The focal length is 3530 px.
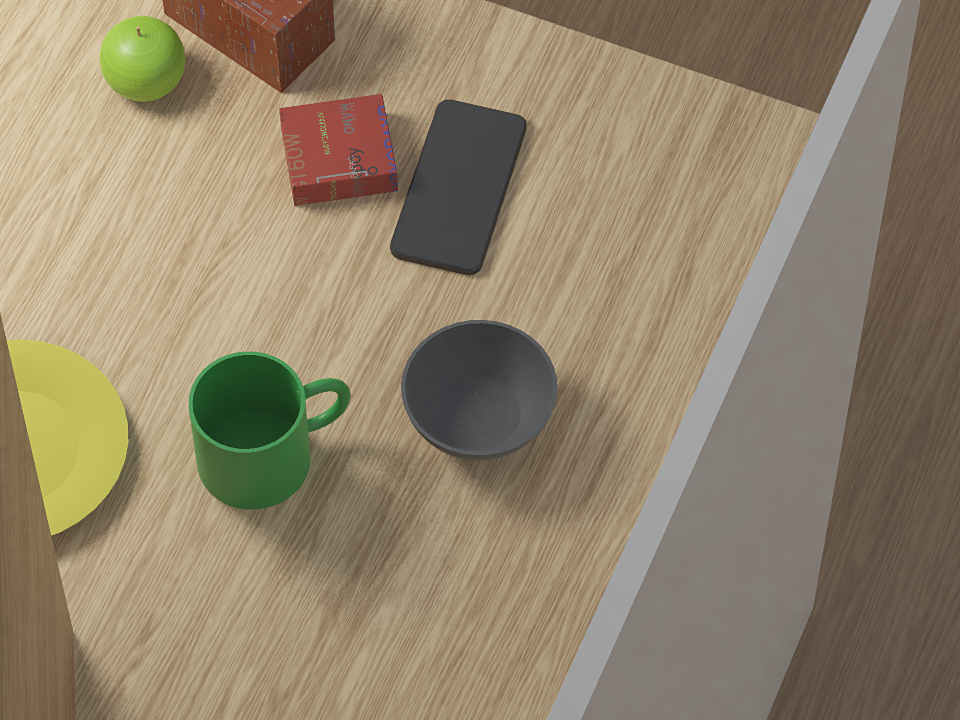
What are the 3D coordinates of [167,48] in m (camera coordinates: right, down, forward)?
(-0.244, -0.243, 2.755)

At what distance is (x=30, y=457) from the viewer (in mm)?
2313

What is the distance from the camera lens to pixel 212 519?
2605 mm

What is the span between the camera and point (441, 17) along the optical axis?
9.307 ft

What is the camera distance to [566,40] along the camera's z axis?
2.825 meters

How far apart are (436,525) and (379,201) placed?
0.289 metres

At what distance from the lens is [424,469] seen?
262.6cm

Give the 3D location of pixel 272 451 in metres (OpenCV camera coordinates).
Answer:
(-0.150, 0.066, 2.543)

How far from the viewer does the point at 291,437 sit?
254.7cm

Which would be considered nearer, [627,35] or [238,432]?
[238,432]

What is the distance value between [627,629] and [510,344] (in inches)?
15.67

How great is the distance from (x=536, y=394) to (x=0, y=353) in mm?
588

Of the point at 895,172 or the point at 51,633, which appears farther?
the point at 895,172

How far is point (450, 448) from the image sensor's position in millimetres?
2585

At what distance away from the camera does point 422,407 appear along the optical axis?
2.635 m

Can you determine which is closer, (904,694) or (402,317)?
(402,317)

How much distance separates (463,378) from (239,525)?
0.674ft

